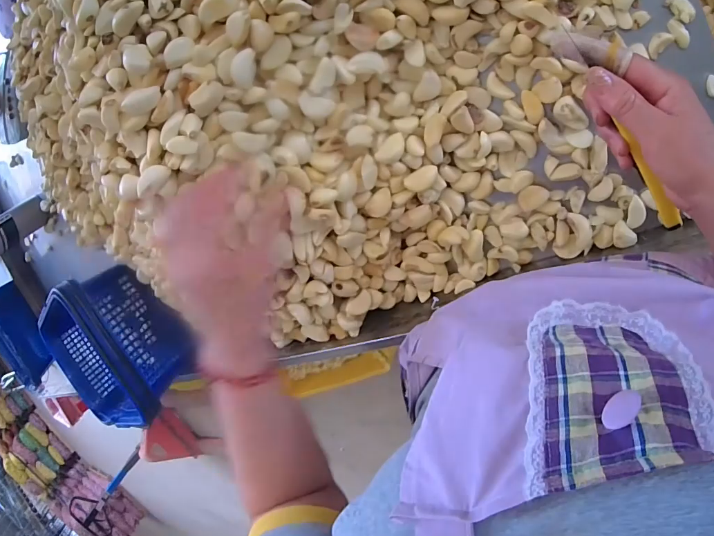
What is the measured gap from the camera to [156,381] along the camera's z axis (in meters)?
0.547

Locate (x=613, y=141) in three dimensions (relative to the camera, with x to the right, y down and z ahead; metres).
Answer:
(0.167, -0.086, 0.235)

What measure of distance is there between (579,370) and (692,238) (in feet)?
0.746

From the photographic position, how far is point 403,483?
7.70 inches

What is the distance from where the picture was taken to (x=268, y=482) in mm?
343

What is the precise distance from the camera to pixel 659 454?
11.7 cm

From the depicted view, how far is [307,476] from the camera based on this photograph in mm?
370

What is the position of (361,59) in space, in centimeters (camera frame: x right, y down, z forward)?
(-0.1, -16.7, 31.4)

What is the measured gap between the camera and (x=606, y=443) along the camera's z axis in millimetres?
138

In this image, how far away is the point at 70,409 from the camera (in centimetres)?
181.6

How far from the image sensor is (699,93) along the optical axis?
0.251 metres

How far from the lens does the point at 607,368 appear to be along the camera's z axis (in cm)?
17.3

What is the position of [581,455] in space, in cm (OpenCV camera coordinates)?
(8.7, 7.5, 14.0)
